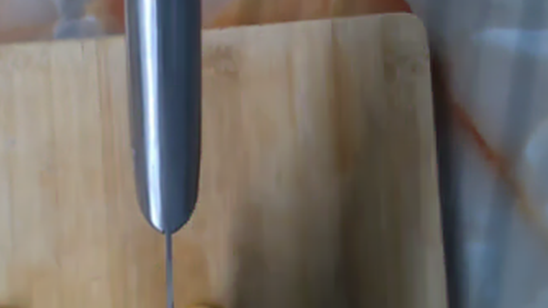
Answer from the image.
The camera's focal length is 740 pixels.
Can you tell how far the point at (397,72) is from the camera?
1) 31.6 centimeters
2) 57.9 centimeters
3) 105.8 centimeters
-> 1
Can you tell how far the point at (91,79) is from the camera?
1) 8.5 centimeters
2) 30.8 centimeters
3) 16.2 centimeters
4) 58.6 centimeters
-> 2
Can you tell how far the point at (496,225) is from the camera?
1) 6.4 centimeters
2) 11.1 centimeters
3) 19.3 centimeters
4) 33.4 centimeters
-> 4
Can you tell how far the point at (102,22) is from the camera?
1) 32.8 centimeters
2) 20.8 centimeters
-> 1
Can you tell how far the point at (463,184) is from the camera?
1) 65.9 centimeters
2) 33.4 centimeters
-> 2
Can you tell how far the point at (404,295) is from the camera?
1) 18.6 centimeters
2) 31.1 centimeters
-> 2
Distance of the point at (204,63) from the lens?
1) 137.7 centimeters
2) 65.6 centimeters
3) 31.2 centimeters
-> 3
